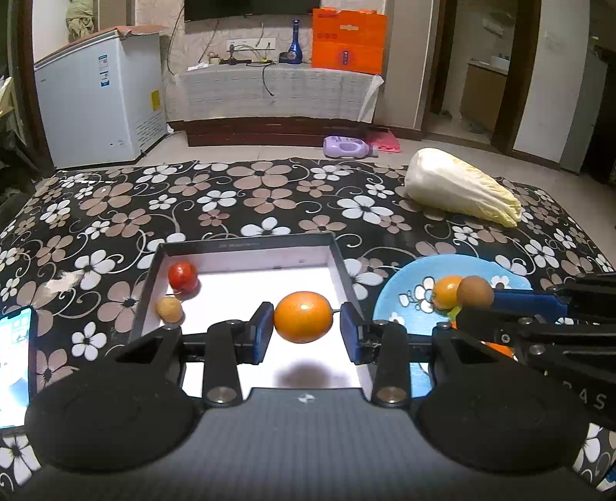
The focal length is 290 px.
### How big is the depth gap between the red fruit located at 183,276 and the orange located at 303,317?
About 10.1 cm.

### Please tell me the depth of the black floral cloth located at 270,193 as seen from the camera.
About 42.2 cm.

### I want to know how far point 461,26 is from the camera.
About 223.5 cm.

### The shallow black box located at 246,244 is how far from the camera?
About 27.6 cm.

### Can you tell how far the napa cabbage located at 462,189 is from the camera?
About 36.5 cm.

### Tell me how far into the scene the small tan fruit located at 169,309 sits, measured from the camera.
About 22.7 cm.

### Depth estimate for point 533,363, please.
About 7.8 cm.

